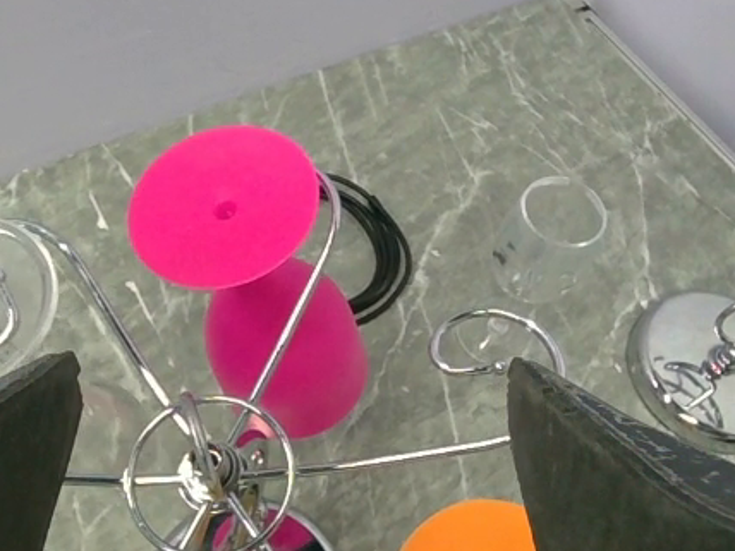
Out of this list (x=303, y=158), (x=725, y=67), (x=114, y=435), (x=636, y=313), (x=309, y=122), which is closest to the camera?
(x=303, y=158)

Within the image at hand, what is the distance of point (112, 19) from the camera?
62.2 centimetres

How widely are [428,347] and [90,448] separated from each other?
289 mm

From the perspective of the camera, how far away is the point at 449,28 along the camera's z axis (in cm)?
86.0

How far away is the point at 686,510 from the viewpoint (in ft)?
0.26

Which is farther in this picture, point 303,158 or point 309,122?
point 309,122

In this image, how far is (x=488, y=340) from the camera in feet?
2.14

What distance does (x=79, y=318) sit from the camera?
61.7 centimetres

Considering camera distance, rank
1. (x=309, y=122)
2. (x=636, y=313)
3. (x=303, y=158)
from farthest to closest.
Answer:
(x=309, y=122)
(x=636, y=313)
(x=303, y=158)

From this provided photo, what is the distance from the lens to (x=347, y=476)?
0.58 m

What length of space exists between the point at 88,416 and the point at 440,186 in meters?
0.39

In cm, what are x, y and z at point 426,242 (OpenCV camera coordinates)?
(5.4, -3.0, 70.0)

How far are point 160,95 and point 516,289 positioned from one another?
38.6cm

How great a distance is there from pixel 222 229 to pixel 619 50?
72.8cm

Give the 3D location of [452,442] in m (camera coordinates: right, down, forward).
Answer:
(0.067, 0.134, 0.602)

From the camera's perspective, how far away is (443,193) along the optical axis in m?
0.73

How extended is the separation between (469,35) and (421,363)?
0.42 metres

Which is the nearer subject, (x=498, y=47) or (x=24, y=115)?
(x=24, y=115)

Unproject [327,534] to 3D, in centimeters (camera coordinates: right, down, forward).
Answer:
(-3.1, 19.4, 55.1)

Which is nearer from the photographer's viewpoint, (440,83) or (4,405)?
(4,405)

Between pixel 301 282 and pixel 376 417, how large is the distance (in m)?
0.28

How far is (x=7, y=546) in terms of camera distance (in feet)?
0.37

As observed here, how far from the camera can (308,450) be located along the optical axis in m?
0.58
